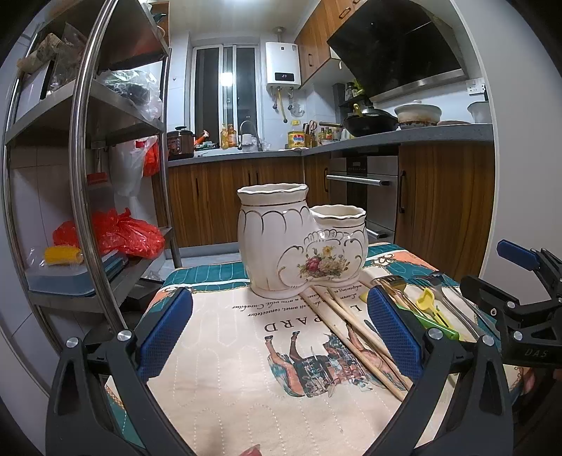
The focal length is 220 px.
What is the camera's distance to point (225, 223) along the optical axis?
165.8 centimetres

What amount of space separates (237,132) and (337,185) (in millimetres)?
1422

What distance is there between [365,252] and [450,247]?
1.428ft

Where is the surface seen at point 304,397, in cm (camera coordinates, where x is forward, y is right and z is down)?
(12.3, 1.9, 12.3)

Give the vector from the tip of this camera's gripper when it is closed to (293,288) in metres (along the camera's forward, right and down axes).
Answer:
(0.129, 0.019, 0.037)

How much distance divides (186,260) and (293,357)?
63.76 inches

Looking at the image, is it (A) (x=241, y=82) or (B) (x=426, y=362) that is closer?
(B) (x=426, y=362)

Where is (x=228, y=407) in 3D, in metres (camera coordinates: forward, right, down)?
(0.114, -0.036, 0.128)

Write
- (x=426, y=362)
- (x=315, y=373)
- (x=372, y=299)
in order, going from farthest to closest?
1. (x=315, y=373)
2. (x=372, y=299)
3. (x=426, y=362)

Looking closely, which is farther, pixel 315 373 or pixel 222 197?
pixel 222 197

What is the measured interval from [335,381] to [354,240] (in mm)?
165

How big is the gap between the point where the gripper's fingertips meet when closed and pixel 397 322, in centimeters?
7.5

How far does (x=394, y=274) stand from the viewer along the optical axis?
0.956 ft

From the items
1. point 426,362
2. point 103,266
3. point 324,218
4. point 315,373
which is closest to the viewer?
point 426,362

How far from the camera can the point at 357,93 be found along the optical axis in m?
1.418

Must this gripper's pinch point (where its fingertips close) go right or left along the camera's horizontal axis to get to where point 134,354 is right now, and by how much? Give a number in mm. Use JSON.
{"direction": "left", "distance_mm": 51}

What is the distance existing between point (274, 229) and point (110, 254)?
1.380 ft

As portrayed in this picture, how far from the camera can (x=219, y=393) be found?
0.126m

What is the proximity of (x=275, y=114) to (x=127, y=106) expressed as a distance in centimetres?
189.7

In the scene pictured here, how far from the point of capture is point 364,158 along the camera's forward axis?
0.867 metres

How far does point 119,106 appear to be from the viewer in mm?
340

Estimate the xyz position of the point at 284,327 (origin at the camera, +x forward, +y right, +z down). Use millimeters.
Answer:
(206, 7, 99)

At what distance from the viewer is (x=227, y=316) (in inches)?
8.80

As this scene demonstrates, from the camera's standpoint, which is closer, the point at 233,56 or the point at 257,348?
the point at 257,348

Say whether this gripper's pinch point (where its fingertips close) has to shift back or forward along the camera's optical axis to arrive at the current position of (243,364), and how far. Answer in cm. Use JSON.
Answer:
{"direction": "forward", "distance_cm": 2.8}

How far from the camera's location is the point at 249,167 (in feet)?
5.195

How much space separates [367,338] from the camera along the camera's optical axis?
0.582 feet
